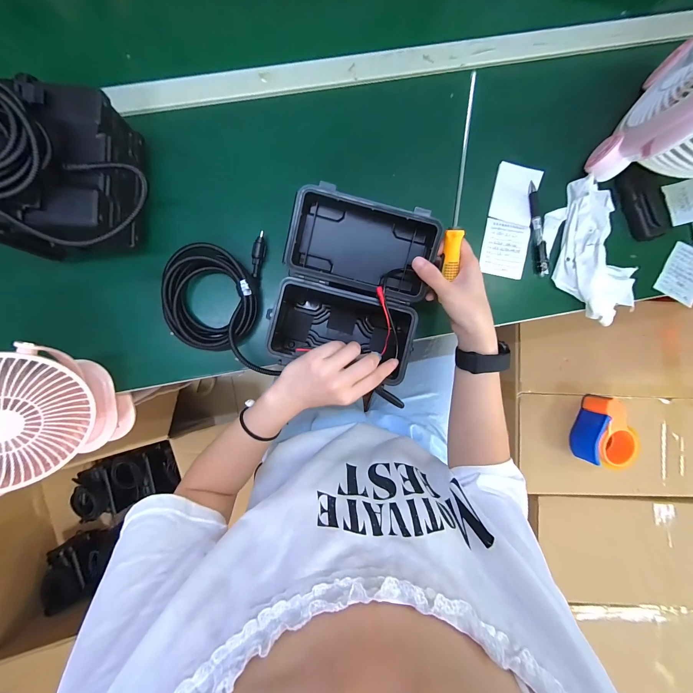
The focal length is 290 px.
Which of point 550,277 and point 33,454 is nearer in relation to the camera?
point 33,454

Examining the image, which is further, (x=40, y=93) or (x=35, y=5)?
(x=35, y=5)

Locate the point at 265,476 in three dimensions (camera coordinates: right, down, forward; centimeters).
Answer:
(-13.4, 21.5, 48.2)

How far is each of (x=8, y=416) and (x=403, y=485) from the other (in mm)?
438

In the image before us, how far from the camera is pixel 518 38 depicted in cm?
44.9

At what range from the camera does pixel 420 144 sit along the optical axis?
1.566ft

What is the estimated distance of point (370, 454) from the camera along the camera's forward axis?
43.1cm

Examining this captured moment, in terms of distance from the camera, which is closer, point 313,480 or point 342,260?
point 313,480

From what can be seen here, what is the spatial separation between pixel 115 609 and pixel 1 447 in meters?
0.228

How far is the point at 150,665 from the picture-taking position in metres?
0.183

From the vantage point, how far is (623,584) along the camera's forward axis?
0.667 metres

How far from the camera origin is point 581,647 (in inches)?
8.75

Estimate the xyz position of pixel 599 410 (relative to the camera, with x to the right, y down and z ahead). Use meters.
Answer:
(0.505, 0.128, 0.583)

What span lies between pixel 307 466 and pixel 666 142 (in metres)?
0.571

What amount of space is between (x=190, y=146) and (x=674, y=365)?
100.0 cm

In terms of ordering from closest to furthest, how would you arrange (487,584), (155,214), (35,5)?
(487,584)
(155,214)
(35,5)

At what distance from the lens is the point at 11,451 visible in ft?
1.032

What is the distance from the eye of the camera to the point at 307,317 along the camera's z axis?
0.430 meters

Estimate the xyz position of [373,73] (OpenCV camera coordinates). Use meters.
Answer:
(0.041, -0.414, 0.442)

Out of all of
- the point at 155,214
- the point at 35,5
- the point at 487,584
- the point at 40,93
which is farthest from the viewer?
the point at 35,5

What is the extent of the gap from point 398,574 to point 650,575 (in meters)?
0.804

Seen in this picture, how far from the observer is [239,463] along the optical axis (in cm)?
40.0

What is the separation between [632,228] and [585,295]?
5.29 inches
